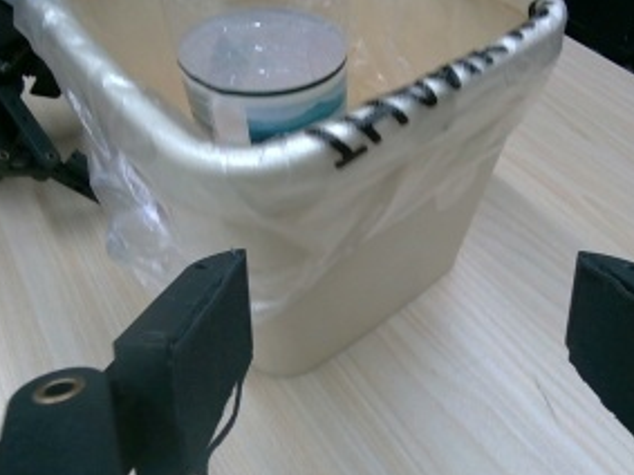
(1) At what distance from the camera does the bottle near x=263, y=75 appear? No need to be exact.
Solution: The camera is 168 mm from the bottle near x=263, y=75.
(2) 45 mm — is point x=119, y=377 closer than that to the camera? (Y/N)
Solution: N.
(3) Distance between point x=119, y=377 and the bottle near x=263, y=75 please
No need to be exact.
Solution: They're about 124 mm apart.
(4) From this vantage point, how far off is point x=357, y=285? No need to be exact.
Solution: Estimated at 210 mm.
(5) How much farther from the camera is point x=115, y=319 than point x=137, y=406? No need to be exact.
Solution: By about 197 mm.
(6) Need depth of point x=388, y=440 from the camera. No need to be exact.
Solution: 221 mm from the camera.
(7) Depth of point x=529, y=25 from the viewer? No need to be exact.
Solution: 159 mm from the camera.
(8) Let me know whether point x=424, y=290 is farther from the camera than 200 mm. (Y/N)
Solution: Y.
